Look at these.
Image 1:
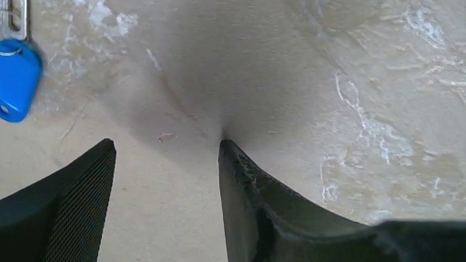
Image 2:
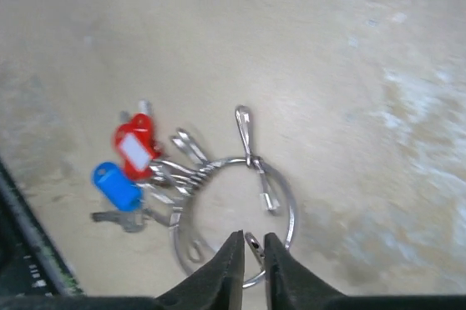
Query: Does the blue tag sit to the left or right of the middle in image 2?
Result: Left.
